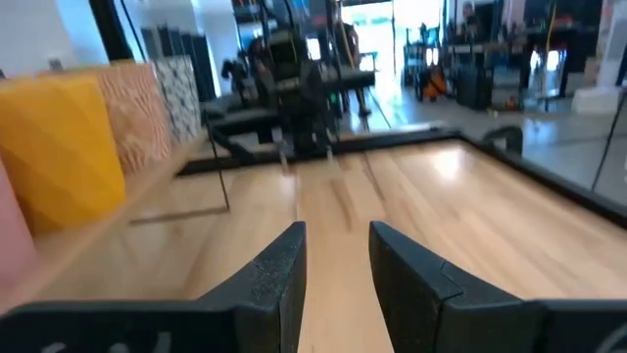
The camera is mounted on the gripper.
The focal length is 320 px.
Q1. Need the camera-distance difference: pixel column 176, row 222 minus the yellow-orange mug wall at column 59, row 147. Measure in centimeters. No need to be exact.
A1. By about 33 cm.

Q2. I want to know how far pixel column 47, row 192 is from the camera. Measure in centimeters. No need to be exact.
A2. It's about 21 cm away.

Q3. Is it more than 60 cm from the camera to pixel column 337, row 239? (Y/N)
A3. N

